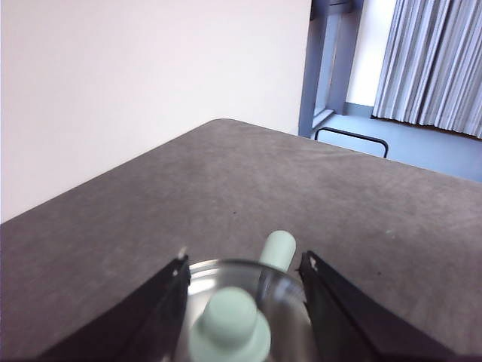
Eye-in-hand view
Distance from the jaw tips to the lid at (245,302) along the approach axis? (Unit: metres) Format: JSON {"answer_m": 0.06}
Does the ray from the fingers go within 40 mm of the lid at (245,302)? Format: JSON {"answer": false}
